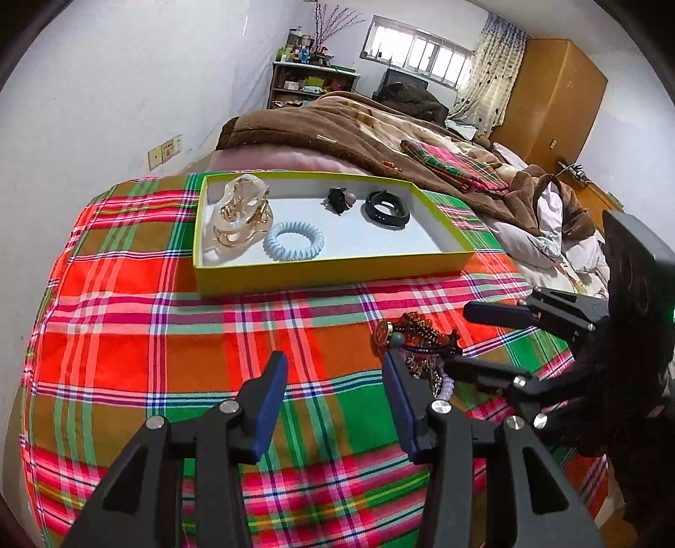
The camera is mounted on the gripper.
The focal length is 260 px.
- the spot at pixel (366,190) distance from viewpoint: 32.3cm
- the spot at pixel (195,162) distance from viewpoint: 115.1cm
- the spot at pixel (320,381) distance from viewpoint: 16.1cm
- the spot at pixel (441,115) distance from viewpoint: 184.5cm
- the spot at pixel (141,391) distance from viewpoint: 12.0cm
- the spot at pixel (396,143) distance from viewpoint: 76.4cm
